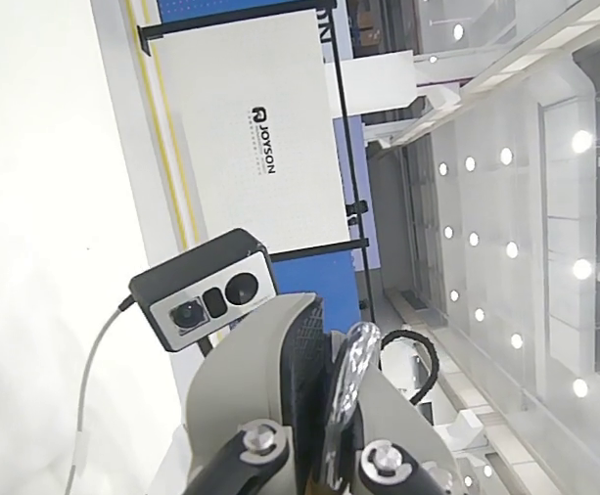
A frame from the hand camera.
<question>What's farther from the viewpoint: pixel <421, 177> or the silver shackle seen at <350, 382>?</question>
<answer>pixel <421, 177></answer>
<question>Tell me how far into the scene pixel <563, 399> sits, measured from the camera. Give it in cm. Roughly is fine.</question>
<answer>526</answer>
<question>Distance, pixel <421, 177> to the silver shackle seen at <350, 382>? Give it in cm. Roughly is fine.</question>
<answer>767</answer>
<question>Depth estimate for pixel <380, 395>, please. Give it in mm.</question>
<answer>109</answer>
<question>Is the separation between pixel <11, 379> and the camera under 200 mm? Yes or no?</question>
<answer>no</answer>
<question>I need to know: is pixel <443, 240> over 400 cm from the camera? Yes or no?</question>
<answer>yes</answer>
